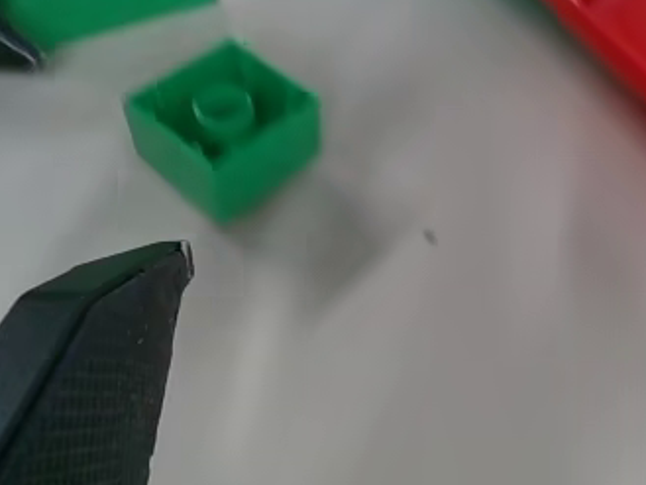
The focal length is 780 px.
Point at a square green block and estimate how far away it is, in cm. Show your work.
Position in the image: (224, 124)
Edges: (163, 174), (284, 77)
Apparent size = √((284 - 163)² + (174 - 77)²) = 155 px
True size ≈ 3.6 cm
Distance = focal length · true size / apparent size = 780 · 3.6 / 155 = 18.1 cm
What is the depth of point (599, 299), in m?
0.180
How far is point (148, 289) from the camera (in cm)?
8.8
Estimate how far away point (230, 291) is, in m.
0.177
